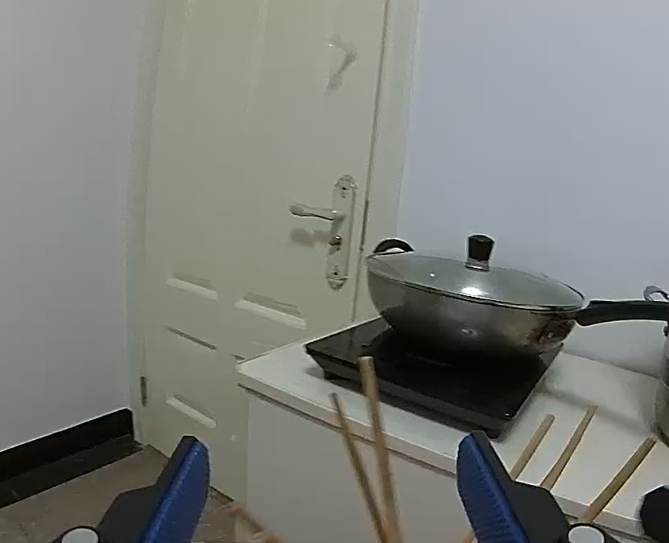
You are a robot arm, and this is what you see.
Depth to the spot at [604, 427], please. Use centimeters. 55.5
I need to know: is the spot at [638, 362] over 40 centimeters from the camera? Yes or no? Yes.
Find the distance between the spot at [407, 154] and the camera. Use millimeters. 996
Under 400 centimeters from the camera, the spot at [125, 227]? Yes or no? Yes.
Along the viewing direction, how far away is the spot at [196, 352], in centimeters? 145.2
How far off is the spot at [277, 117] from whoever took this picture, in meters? 1.181
